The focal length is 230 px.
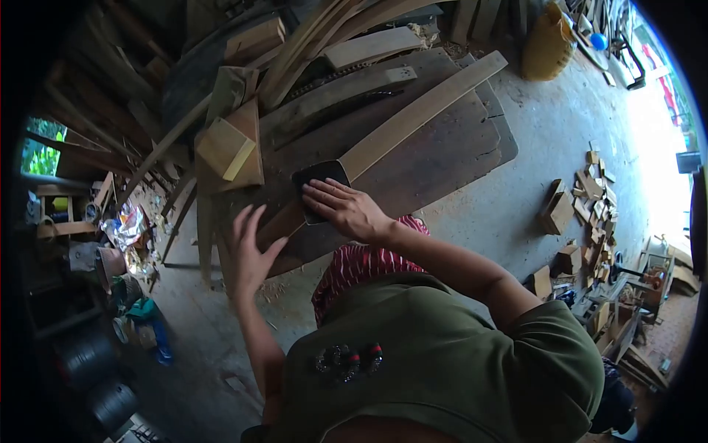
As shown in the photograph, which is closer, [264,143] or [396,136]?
[396,136]

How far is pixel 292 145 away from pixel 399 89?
0.881ft

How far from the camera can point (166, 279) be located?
135.1cm

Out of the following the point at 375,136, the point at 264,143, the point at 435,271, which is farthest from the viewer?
the point at 264,143

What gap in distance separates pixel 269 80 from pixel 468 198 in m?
1.231

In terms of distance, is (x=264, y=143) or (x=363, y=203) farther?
(x=264, y=143)

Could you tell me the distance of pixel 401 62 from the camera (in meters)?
0.440

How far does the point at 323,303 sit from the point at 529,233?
148.6cm

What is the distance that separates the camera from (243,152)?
418 millimetres

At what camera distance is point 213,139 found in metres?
0.401

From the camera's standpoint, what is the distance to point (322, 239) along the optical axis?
0.467 metres

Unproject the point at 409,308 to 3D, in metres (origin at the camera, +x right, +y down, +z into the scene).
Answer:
(0.047, 0.081, 0.203)

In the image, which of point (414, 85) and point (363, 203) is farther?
point (414, 85)

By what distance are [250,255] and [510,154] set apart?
0.615 meters

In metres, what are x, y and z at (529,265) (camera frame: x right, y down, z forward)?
(1.213, 0.303, 1.284)

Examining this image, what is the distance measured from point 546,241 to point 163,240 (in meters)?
2.994

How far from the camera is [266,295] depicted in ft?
4.387

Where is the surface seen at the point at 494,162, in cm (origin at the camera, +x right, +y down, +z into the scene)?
(31.3, -14.3, 45.2)

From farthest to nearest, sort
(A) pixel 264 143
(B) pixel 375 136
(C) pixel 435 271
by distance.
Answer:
(A) pixel 264 143 → (B) pixel 375 136 → (C) pixel 435 271

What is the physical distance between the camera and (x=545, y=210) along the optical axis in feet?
3.912

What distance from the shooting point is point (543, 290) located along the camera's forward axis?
1.198 m

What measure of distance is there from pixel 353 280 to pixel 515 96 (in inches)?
69.72

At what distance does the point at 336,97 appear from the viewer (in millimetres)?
417
